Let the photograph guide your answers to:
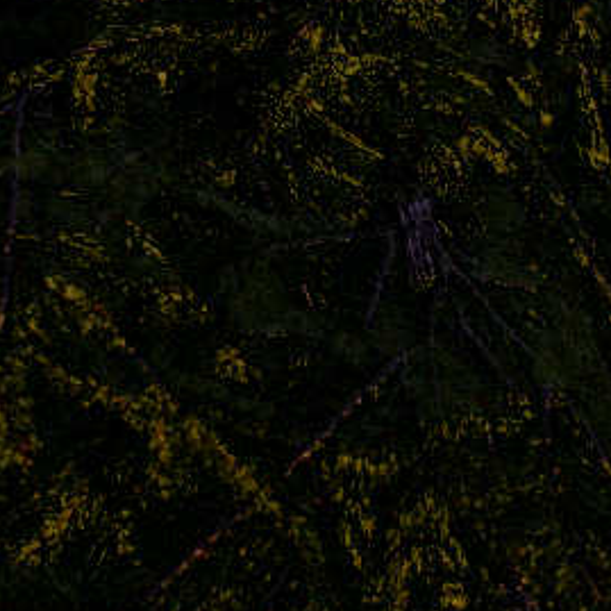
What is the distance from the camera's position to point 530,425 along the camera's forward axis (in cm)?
92

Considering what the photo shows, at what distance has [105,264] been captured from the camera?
0.86 metres

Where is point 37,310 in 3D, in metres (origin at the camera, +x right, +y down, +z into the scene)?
(-0.26, 0.00, 0.75)

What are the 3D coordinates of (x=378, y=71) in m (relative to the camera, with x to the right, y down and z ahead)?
(0.13, -0.42, 1.24)

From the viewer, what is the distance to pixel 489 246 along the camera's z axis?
107cm

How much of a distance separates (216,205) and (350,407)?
0.32 meters

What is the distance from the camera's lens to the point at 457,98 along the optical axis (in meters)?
1.26

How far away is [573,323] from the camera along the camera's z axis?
1.08 m

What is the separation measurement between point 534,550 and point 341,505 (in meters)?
0.21

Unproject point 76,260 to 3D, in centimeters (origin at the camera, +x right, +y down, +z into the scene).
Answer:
(-26, -6, 85)

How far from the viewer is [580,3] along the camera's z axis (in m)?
0.92

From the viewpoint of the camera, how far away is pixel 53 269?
82 cm

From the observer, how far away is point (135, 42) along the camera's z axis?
1.11 metres

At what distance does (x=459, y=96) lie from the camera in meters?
1.27
